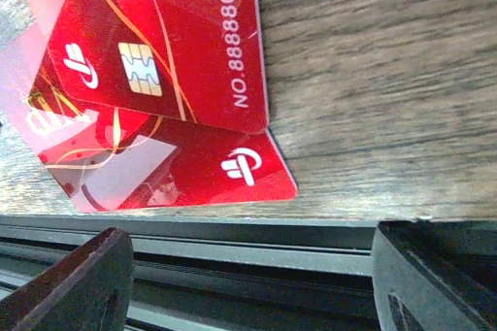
Pushing the red credit card at (x=115, y=158) rightward: does that bring it nearer the image centre?
yes
Rotating the image by a half turn, which half holds the glossy red card at (x=169, y=41), left or right?
right
